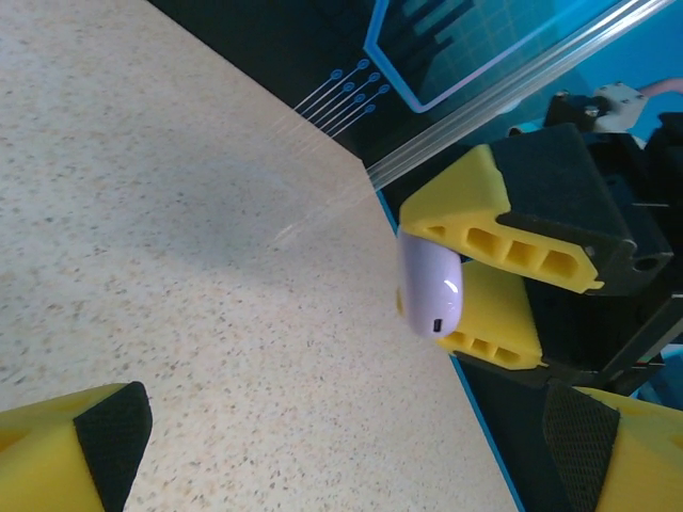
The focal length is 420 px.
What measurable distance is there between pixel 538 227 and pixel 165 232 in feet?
0.818

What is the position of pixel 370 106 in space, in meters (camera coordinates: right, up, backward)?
(0.050, 0.254, -0.706)

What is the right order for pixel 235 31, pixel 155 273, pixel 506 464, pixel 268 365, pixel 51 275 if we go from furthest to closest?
pixel 506 464 → pixel 235 31 → pixel 268 365 → pixel 155 273 → pixel 51 275

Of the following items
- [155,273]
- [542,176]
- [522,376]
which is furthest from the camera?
[155,273]

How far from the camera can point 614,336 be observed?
0.155 meters

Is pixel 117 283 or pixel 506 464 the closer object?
pixel 117 283

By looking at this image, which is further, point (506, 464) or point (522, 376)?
point (506, 464)

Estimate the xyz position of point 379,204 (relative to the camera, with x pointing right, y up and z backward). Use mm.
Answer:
(72, 97, -790)

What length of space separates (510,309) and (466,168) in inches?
2.87

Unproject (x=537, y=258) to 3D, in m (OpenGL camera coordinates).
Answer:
(0.062, -0.001, -0.131)

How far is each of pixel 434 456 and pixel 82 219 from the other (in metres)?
0.423

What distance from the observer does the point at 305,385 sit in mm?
338

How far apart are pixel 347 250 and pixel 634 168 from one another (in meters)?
0.421

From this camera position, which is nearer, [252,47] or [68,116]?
[68,116]

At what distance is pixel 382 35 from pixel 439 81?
16.7 cm

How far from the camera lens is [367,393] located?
1.357ft

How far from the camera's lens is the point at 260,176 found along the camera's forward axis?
450mm

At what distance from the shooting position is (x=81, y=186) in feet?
0.825

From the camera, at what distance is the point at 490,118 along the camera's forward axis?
78.1cm

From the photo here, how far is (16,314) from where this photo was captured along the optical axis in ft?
0.616

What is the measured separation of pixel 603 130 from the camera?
0.619ft

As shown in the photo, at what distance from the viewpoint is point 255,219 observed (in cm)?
39.9

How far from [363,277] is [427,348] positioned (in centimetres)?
16.3
